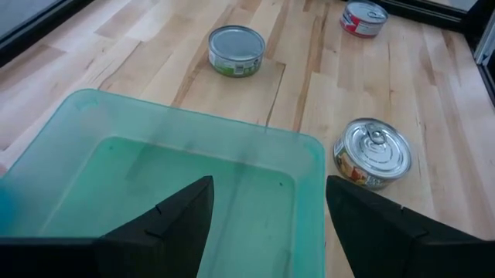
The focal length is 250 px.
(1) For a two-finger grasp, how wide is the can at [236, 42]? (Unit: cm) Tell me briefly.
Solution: Something like 8.1 centimetres.
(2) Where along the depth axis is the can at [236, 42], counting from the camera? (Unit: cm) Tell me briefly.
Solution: The can at [236, 42] sits about 37.5 centimetres away.
